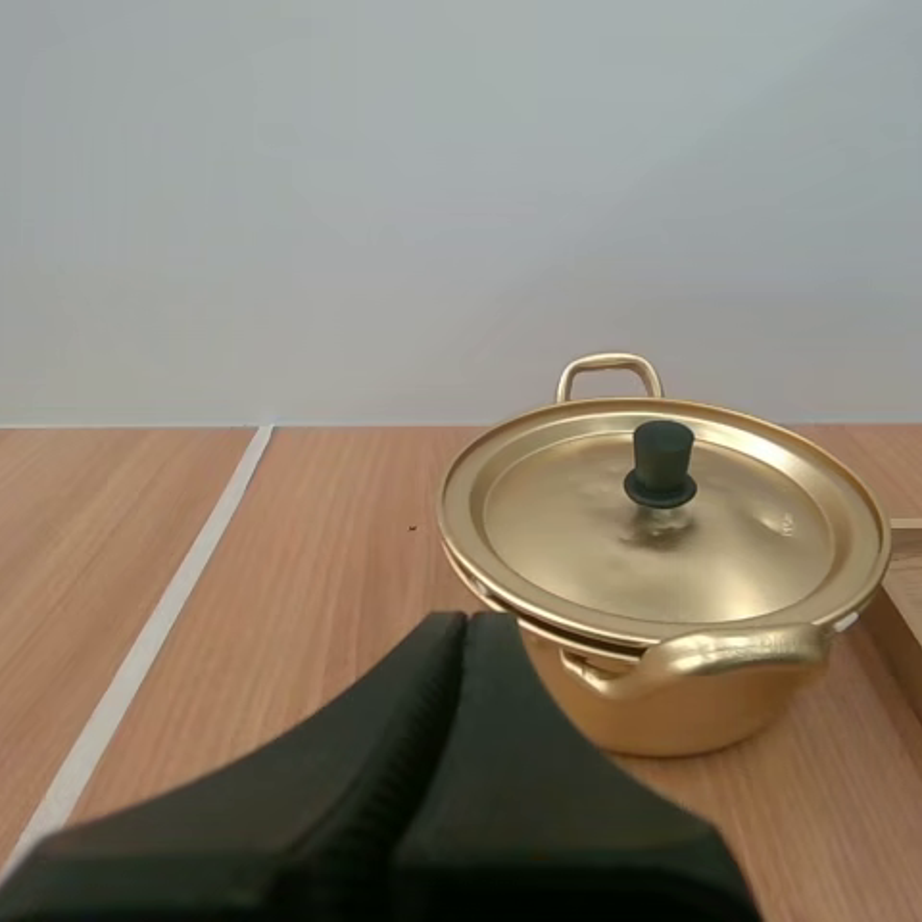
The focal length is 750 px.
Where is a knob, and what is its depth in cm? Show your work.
Position in the image: (659, 465)
Opposite edges: (660, 419), (660, 509)
Size in the image = 509 - 419 = 90 px
True size ≈ 3.4 cm
Depth = focal length × true size / size in the image = 750 × 3.4 / 90 = 28.3 cm
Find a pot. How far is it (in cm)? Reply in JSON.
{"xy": [692, 715], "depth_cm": 24.5}
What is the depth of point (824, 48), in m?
0.39
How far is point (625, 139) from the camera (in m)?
0.41
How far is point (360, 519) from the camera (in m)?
0.40
